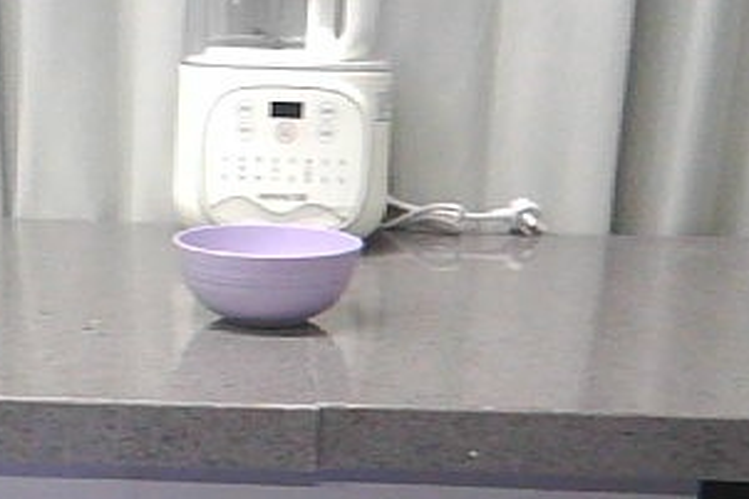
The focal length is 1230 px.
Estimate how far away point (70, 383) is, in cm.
73.3
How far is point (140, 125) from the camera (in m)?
1.291
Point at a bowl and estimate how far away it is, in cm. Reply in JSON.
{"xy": [271, 276], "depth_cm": 82.5}
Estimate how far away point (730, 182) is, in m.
1.332
